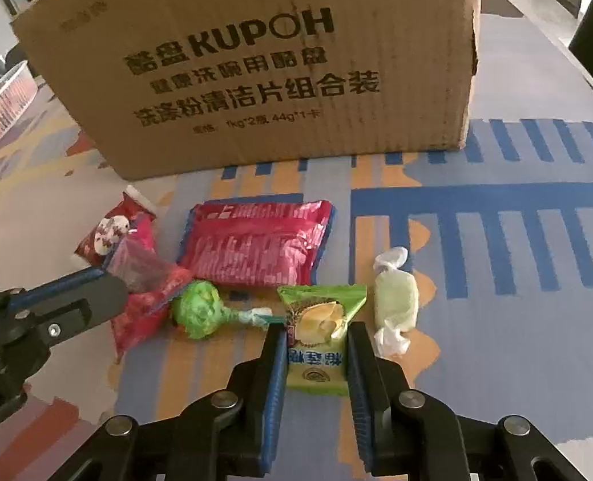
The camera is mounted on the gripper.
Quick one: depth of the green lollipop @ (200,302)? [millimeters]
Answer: I'd say 143 millimeters.
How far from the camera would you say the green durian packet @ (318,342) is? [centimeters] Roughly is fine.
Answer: Depth: 11 centimeters.
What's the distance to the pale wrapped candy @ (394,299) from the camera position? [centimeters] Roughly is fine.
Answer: Close to 13 centimeters.
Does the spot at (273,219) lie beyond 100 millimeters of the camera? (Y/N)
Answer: Y
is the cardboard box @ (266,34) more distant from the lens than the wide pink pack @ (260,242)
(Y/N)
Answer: N
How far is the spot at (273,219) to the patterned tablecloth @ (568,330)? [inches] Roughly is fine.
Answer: The distance is about 6 inches.
